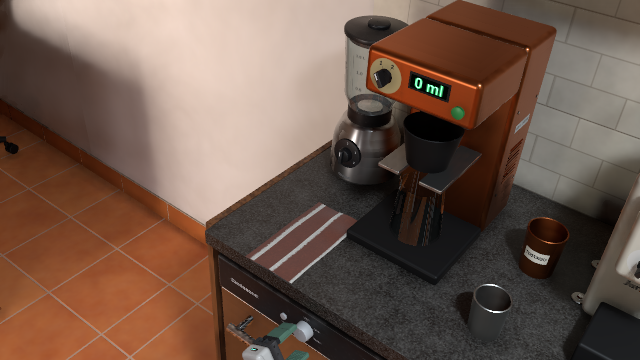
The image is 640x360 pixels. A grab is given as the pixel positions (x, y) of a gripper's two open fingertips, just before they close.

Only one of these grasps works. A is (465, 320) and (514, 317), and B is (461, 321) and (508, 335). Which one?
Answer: A

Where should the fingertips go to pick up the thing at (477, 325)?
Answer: [[462, 308], [509, 327]]

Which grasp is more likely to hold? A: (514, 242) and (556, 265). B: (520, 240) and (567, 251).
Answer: B

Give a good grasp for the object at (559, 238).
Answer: [[521, 234], [567, 249]]

